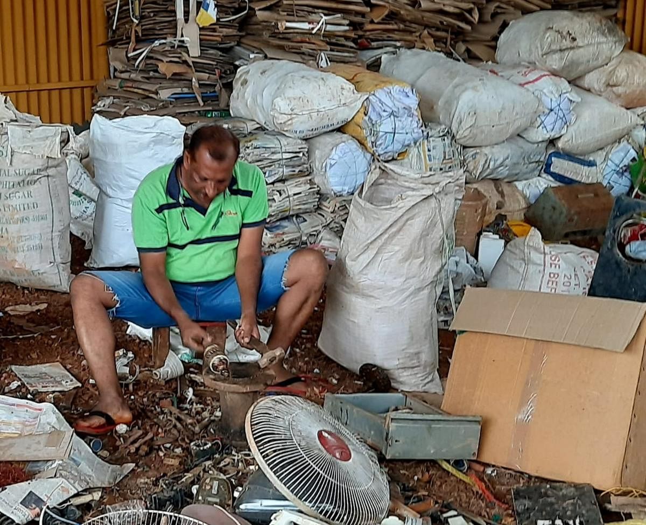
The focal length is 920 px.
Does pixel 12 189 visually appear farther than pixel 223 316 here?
Yes

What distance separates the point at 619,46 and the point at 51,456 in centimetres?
429

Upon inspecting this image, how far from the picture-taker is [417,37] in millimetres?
5570

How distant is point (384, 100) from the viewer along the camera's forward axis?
15.4ft

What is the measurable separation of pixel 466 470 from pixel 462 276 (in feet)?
5.51

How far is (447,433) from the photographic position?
2.77m

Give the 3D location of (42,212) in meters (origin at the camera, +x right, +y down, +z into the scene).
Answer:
(-1.24, -0.22, 4.05)

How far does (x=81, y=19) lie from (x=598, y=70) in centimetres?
329

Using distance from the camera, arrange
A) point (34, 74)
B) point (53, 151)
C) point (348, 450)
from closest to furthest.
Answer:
point (348, 450) < point (53, 151) < point (34, 74)

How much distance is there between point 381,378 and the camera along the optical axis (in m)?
3.33

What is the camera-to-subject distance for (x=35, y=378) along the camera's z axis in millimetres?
3352

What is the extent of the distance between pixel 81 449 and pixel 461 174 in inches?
65.1

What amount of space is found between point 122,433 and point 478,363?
116 centimetres

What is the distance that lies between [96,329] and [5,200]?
1257 mm

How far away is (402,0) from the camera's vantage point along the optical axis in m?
5.43

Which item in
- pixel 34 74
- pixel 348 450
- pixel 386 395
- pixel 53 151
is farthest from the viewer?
pixel 34 74

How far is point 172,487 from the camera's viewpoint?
260 centimetres

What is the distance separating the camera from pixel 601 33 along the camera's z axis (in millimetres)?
5445

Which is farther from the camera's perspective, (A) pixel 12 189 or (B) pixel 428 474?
(A) pixel 12 189

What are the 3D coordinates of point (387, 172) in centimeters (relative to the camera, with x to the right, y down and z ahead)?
(25, -34, 347)

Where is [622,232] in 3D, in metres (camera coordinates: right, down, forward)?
(1.05, -0.11, 3.23)

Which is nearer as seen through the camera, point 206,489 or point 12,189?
point 206,489

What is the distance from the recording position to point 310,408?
8.41ft
